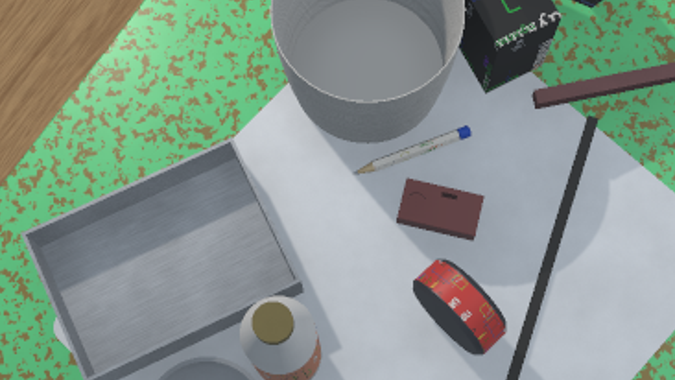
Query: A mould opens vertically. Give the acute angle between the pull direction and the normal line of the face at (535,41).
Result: 90°.
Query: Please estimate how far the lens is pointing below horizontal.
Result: 74°.
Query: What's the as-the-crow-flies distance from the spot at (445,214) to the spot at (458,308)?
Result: 11.5 centimeters.
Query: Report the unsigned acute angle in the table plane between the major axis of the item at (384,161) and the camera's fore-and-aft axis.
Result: 73°.
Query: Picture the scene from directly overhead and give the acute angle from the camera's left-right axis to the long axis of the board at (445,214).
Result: 14°.
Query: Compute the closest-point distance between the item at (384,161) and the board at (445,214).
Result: 1.9 centimeters.
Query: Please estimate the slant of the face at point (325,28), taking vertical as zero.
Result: 90°.
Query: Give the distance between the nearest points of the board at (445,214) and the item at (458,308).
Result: 3.6 centimeters.
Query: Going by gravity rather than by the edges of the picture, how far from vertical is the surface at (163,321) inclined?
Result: 90°.
